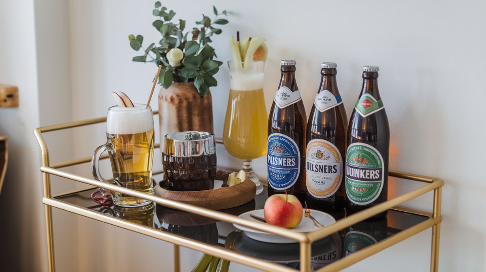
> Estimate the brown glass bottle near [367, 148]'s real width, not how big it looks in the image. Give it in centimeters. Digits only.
7
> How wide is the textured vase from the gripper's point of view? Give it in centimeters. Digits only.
9
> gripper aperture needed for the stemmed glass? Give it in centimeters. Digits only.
7
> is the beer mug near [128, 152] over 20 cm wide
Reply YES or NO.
NO.
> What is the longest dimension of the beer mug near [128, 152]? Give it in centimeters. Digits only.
17
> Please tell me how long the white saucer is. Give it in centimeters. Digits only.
15
